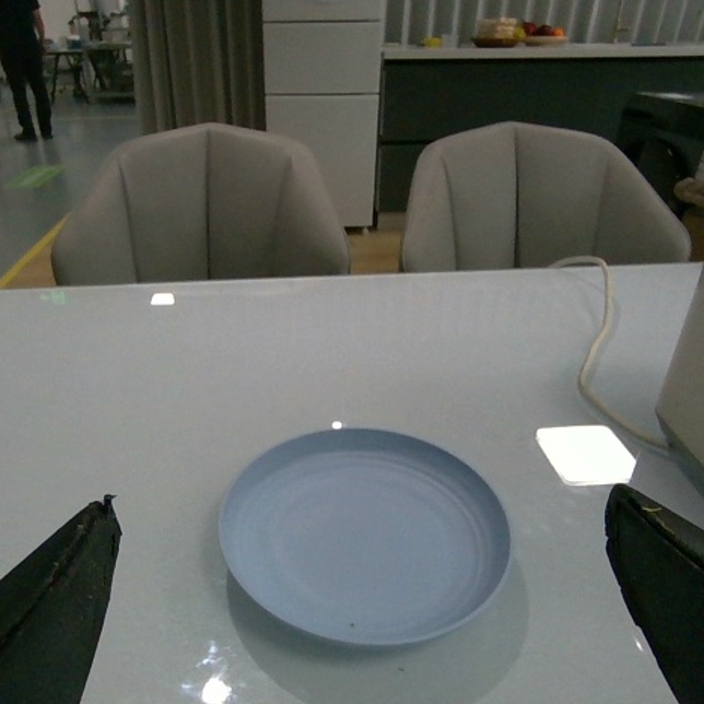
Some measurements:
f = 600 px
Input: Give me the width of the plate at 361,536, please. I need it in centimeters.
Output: 19.3 centimeters
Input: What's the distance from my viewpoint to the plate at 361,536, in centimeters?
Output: 42.5 centimeters
